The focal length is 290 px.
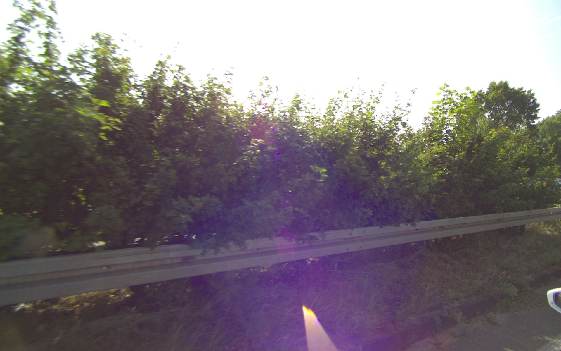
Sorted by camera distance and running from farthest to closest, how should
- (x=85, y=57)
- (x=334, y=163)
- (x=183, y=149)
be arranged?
(x=334, y=163) → (x=183, y=149) → (x=85, y=57)

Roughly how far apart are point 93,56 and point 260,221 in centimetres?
178

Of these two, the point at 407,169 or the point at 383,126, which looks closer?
the point at 407,169

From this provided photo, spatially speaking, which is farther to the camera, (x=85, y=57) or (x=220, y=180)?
(x=220, y=180)

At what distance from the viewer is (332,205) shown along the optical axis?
358cm

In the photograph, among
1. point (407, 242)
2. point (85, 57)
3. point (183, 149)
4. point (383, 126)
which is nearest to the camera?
point (85, 57)

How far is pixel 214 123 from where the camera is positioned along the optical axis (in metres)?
2.81

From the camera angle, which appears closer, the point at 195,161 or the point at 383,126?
the point at 195,161

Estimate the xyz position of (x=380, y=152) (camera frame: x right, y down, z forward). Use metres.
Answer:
(1.38, -0.33, 4.04)

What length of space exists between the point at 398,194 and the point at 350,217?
1228 mm

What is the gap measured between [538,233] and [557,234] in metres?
0.37

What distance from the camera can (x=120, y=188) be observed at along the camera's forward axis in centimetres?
220

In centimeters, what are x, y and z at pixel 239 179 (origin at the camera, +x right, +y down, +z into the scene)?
(-43, 1, 289)

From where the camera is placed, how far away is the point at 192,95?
2.83 meters

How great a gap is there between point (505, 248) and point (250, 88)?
545 cm

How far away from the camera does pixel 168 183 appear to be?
7.28ft

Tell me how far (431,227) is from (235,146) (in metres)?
3.53

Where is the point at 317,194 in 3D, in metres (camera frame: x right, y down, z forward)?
(0.34, 0.16, 2.85)

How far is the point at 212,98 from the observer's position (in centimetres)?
288

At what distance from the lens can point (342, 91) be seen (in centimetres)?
398

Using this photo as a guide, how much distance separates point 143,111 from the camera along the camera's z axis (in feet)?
8.98

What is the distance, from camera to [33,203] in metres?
1.89

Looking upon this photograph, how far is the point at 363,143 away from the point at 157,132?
2.63 meters
